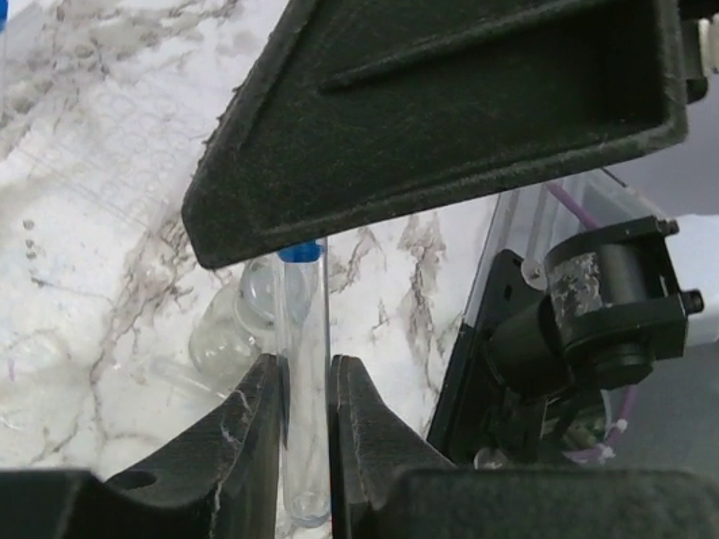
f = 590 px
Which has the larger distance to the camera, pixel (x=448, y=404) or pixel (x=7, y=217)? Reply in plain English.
Of the two, pixel (x=448, y=404) and pixel (x=7, y=217), the farther is pixel (x=448, y=404).

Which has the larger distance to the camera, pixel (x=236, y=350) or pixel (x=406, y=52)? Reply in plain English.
Of the two, pixel (x=236, y=350) and pixel (x=406, y=52), the farther is pixel (x=236, y=350).

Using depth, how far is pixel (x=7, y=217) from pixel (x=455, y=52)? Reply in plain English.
The distance from pixel (x=7, y=217) to pixel (x=455, y=52) is 30.4 cm.

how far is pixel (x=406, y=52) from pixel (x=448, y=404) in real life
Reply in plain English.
distance from pixel (x=448, y=404) to pixel (x=406, y=52) is roughly 34.0 cm

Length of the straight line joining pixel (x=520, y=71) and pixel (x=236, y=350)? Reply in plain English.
Pixel (x=520, y=71) and pixel (x=236, y=350) sit about 25.5 cm from each other.

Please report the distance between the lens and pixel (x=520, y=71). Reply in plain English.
Looking through the camera, pixel (x=520, y=71) is about 9.4 cm away.

